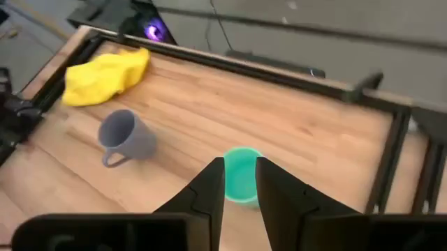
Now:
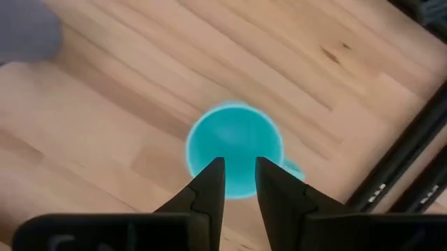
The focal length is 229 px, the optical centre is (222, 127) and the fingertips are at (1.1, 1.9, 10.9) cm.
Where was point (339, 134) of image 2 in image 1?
[326, 176]
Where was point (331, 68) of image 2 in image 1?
[307, 137]
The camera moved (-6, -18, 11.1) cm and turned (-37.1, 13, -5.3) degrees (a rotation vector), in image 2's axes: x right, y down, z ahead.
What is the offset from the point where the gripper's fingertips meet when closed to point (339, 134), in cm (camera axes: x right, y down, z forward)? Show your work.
Match in image 1: (326, 176)
Lens distortion: small
With the camera's turn undone = (326, 176) rotated by (37.1, -13, 5.3) degrees = (274, 29)
Shift in y = 29 - 134 = -105 px
Pixels from centre = 29 - 127 = -98 px
Depth = (focal length * move down - pixels from centre * move ahead) / shift = (229 * (-18) - (-98) * 11.1) / (-105) = (-4122 - (-1087.8)) / (-105) = -3034.2 / (-105) = 28.9 cm
Right of the camera = (x - centre x) * depth / focal length = (339 - 222) * 28.9 / 229 = 14.8 cm
Down from the camera = (y - centre y) * depth / focal length = (134 - 127) * 28.9 / 229 = 0.9 cm
From the fingertips = (right, down, depth) - fingertips = (14.8, 0.9, 28.9) - (1.1, 1.9, 10.9) = (13.7, -1.0, 18.0) cm
Between the fingers? no
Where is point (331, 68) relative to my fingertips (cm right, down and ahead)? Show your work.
Match in image 1: (307, 137)
Lens distortion: small
With the camera's turn undone = (307, 137) rotated by (37.1, -13, 5.3) degrees = (267, -19)
Shift in y = -19 - 68 = -87 px
Pixels from centre = -19 - 127 = -146 px
Depth = (focal length * move down - pixels from centre * move ahead) / shift = (229 * (-18) - (-146) * 11.1) / (-87) = (-4122 - (-1620.6)) / (-87) = -2501.4 / (-87) = 28.8 cm
Right of the camera = (x - centre x) * depth / focal length = (331 - 222) * 28.8 / 229 = 13.7 cm
Down from the camera = (y - centre y) * depth / focal length = (68 - 127) * 28.8 / 229 = -7.4 cm
From the fingertips = (right, down, depth) - fingertips = (13.7, -7.4, 28.8) - (1.1, 1.9, 10.9) = (12.6, -9.3, 17.9) cm
Between the fingers? no
